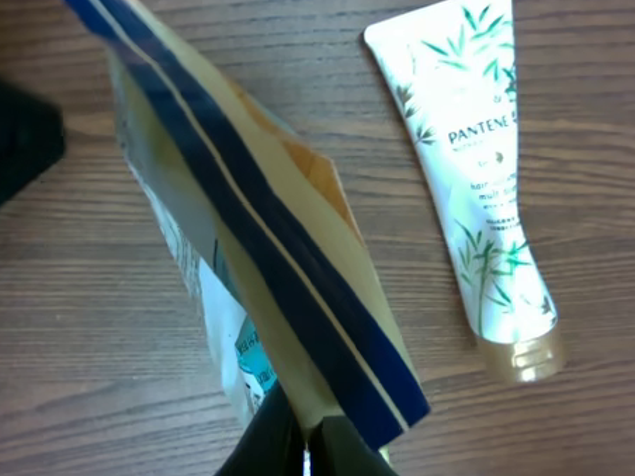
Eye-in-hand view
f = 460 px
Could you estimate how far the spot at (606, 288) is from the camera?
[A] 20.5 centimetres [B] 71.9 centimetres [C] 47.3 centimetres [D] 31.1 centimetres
D
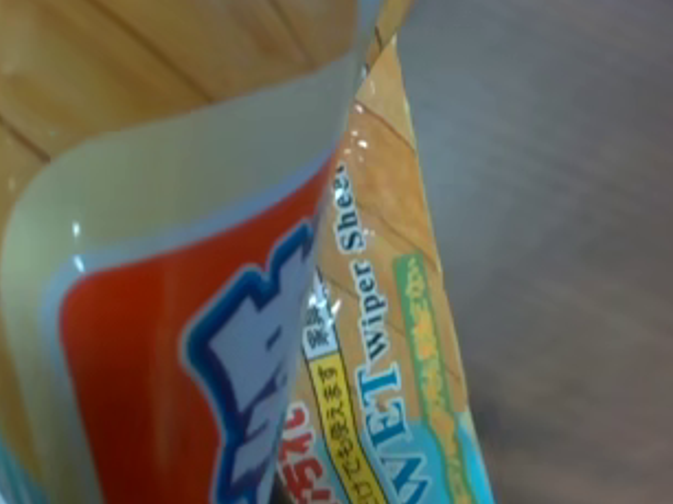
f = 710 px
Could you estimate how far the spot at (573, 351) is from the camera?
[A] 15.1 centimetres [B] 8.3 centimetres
A
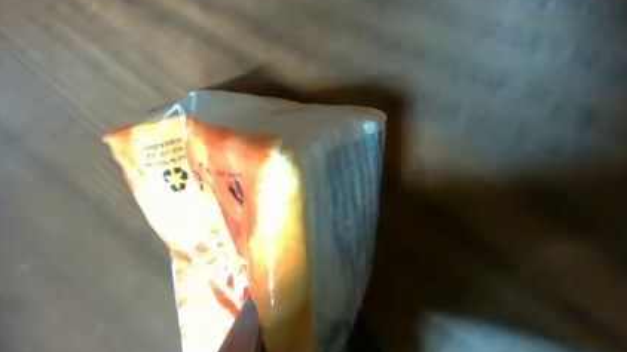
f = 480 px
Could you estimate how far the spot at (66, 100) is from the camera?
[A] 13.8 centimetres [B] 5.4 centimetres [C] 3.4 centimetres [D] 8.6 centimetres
A
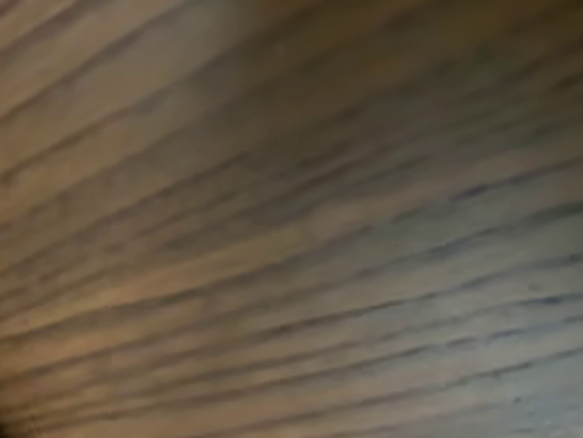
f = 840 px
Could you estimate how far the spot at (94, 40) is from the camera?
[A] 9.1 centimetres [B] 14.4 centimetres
B
